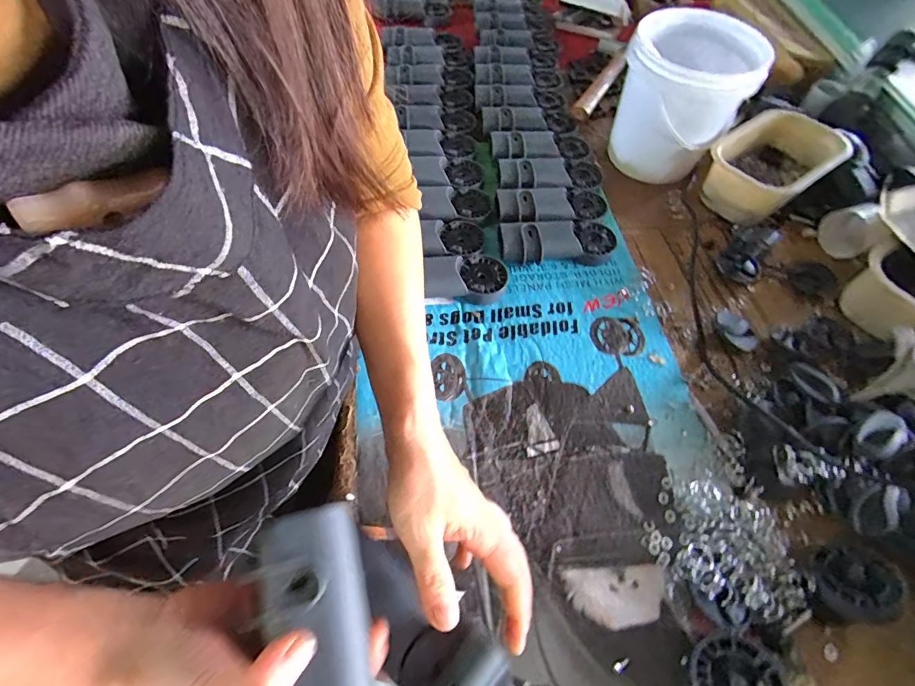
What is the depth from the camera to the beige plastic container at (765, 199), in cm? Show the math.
Opposite edges: (707, 208), (824, 123)
Actual size across the line of sight ≈ 21.6 cm
Apparent size = √((824 − 707)² + (208 − 123)²) = 145 px
Focal length ≈ 430 px
Distance = focal length × actual size / apparent size = 430 × 21.6 / 145 = 64.1 cm
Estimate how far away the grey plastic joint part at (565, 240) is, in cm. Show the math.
Opposite edges: (499, 242), (617, 242)
Actual size across the line of sight ≈ 16.0 cm
Apparent size = 617 − 499 = 118 px
Distance = focal length × actual size / apparent size = 430 × 16.0 / 118 = 58.3 cm
